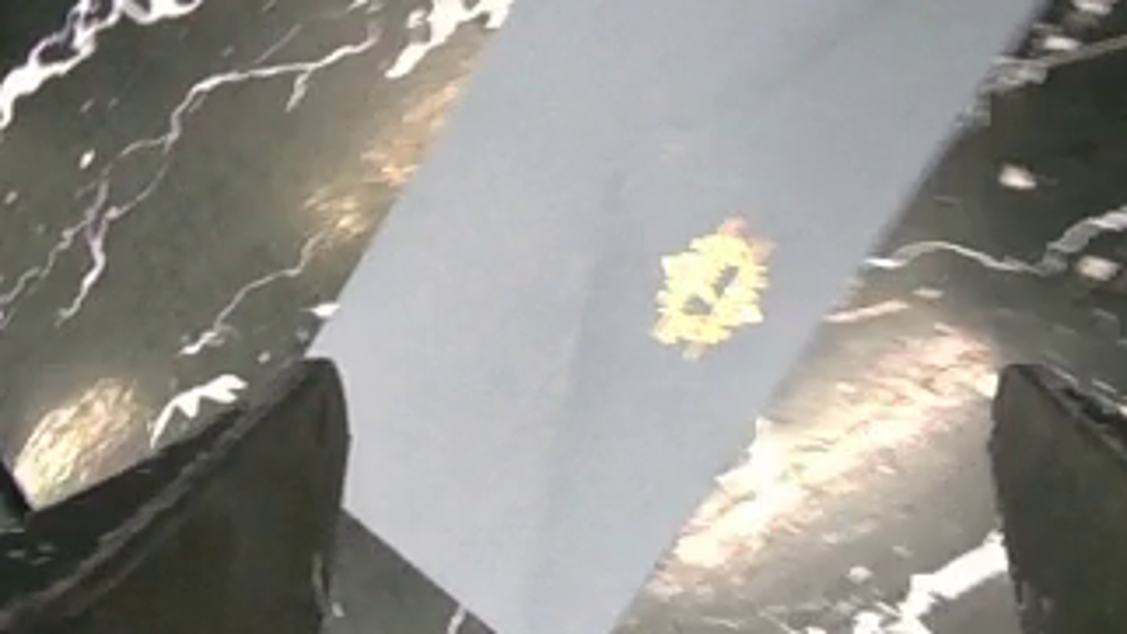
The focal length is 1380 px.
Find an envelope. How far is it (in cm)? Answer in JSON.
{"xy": [757, 22], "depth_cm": 32.7}
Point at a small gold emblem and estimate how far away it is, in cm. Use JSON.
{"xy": [712, 285], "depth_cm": 33.6}
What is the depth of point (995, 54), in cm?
31.3
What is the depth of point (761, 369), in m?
0.335
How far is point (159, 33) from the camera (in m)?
0.380
